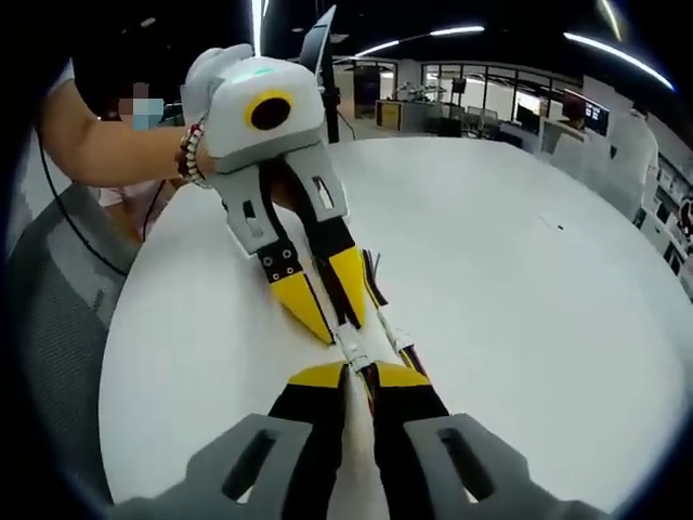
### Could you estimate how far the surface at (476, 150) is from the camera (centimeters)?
53.9 cm

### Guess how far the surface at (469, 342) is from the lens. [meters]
0.132 m

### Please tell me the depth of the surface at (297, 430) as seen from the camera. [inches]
2.1 in

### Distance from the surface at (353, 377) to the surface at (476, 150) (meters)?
0.678 m

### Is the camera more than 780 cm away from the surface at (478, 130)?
Nope

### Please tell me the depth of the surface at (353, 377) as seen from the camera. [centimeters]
12.5 cm

